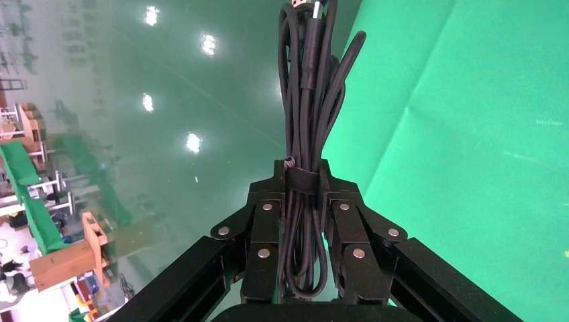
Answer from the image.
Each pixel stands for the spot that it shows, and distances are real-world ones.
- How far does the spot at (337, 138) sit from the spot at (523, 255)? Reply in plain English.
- The distance separating the spot at (523, 255) and the spot at (337, 138) is roughly 27.0 cm.
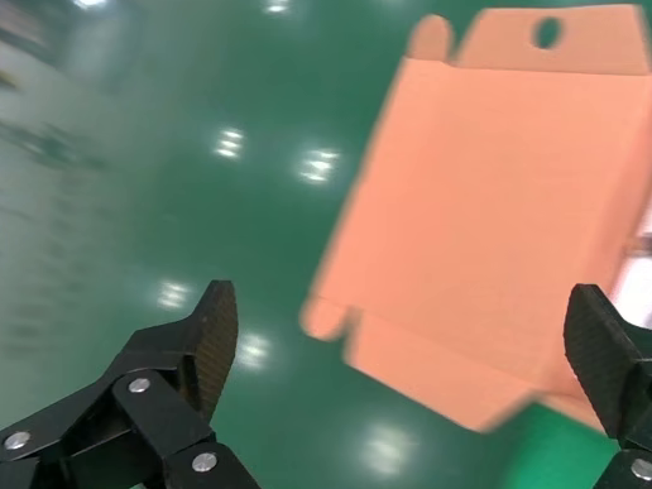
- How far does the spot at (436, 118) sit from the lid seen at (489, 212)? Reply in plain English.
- The distance separating the lid seen at (489, 212) and the spot at (436, 118) is roughly 11.0 cm.
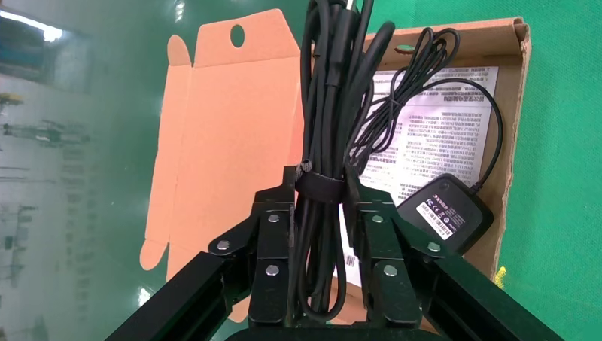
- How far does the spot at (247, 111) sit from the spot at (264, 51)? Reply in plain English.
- The distance separating the spot at (264, 51) and the spot at (247, 111) is roughly 6.1 cm.
